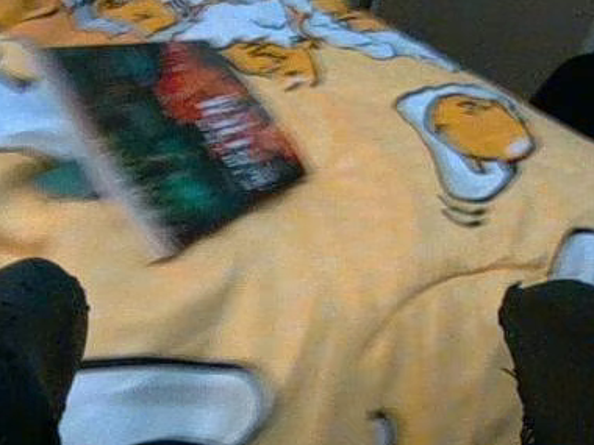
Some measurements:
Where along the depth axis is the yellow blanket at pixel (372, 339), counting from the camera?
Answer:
The camera is 393 mm from the yellow blanket at pixel (372, 339).
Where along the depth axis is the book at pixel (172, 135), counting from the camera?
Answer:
The camera is 391 mm from the book at pixel (172, 135).
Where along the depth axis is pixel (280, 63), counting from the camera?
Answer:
The camera is 693 mm from pixel (280, 63).
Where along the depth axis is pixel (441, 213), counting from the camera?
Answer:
The camera is 516 mm from pixel (441, 213).
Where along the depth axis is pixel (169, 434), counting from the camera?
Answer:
The camera is 275 mm from pixel (169, 434).
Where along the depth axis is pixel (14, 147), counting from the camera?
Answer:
The camera is 371 mm from pixel (14, 147).
